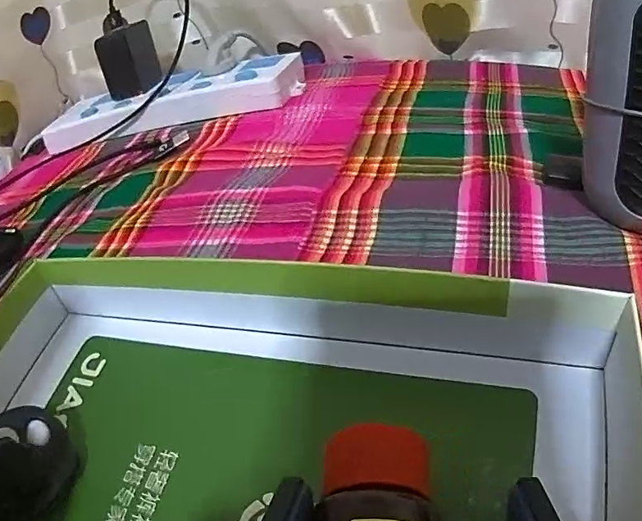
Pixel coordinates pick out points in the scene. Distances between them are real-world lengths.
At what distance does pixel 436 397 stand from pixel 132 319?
5.28 inches

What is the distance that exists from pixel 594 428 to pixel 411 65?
0.367m

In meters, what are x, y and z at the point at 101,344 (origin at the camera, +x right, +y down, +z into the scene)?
(-0.097, 0.032, 0.203)

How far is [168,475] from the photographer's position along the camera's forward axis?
147 mm

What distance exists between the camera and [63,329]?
21.8cm

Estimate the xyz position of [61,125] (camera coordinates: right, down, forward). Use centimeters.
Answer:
(-25.1, -13.9, 43.0)

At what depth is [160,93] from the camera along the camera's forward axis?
409 mm

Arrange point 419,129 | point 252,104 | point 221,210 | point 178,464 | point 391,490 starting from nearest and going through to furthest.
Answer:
point 391,490
point 178,464
point 221,210
point 419,129
point 252,104

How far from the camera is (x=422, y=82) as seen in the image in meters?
0.383

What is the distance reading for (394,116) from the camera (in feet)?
1.089

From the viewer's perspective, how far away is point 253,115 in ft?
1.239

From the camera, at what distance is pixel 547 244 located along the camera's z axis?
0.661 feet

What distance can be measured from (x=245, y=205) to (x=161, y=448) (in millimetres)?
144

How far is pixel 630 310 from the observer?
0.400 feet

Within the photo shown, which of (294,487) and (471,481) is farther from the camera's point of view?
(471,481)

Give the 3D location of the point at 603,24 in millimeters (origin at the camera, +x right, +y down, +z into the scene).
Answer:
(102, -98, 159)

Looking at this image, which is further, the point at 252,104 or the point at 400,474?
the point at 252,104

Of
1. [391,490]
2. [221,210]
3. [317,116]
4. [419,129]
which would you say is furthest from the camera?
[317,116]

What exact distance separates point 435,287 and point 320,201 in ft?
0.393

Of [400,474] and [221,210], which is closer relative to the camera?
[400,474]

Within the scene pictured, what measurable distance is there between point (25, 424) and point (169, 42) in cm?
43.2

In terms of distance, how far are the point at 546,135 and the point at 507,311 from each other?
0.187 meters

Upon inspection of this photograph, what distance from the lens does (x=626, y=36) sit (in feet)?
0.495
